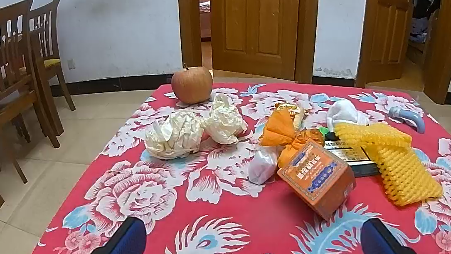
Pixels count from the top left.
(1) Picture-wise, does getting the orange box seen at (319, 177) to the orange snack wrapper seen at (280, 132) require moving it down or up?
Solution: Up.
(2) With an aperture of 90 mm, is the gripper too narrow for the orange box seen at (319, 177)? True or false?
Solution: False.
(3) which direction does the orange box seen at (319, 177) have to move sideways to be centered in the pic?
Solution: Left.
